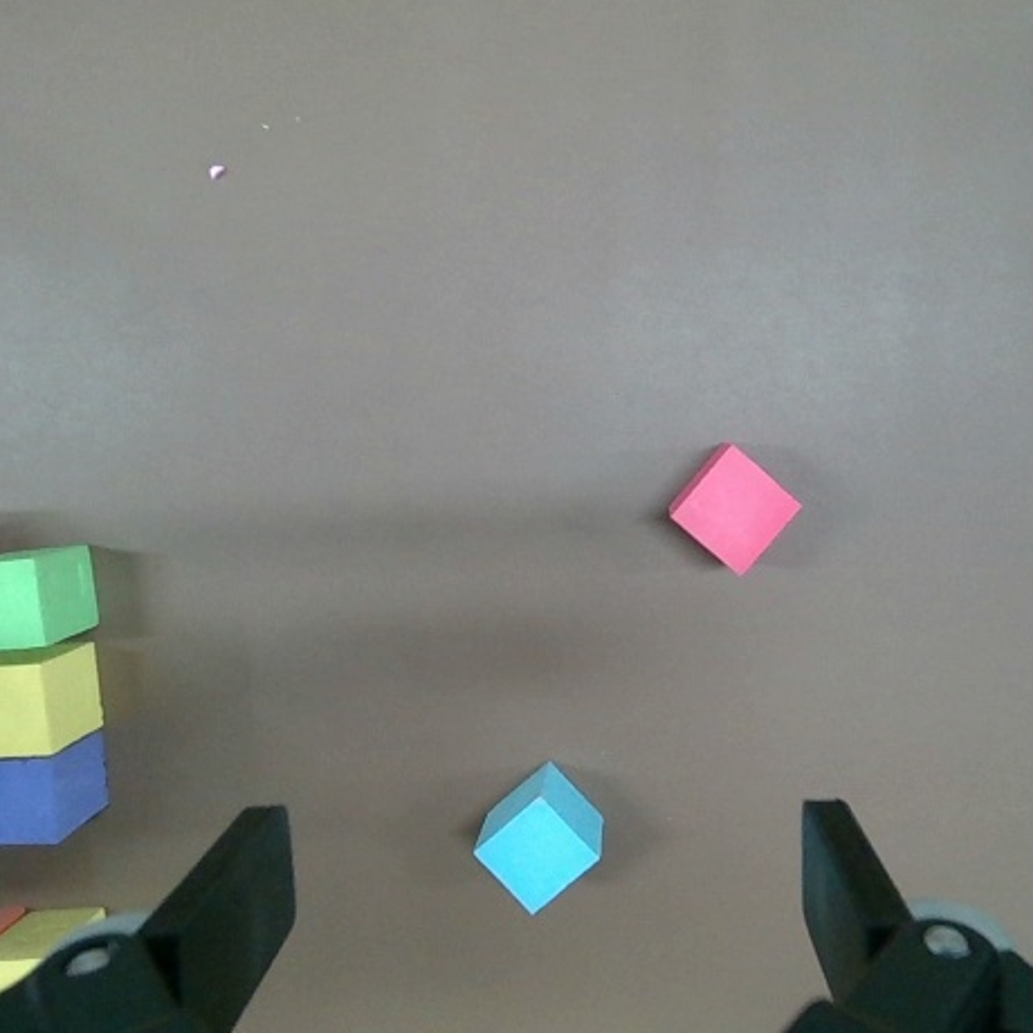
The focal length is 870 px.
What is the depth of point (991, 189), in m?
0.578
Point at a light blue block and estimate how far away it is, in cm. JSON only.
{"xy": [540, 840], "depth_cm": 56.7}
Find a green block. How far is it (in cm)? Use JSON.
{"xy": [30, 596], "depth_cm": 55.6}
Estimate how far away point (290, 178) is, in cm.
59.2
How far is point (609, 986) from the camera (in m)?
0.637
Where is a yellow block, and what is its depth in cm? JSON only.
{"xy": [30, 701], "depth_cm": 56.5}
